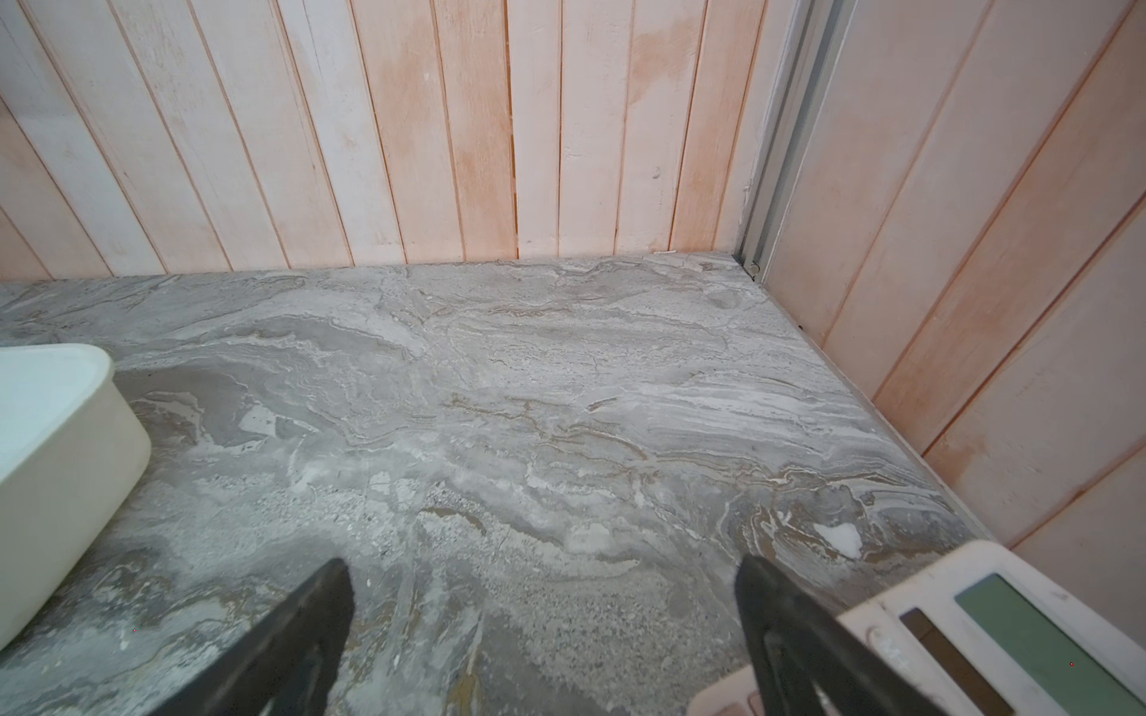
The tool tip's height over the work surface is 10.6 cm.
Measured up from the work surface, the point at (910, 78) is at 16.7 cm.
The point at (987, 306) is 7.1 cm above the work surface.
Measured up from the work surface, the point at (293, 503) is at 0.0 cm.
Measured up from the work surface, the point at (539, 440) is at 0.0 cm.
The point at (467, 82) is 15.8 cm above the work surface.
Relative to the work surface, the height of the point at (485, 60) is 17.4 cm.
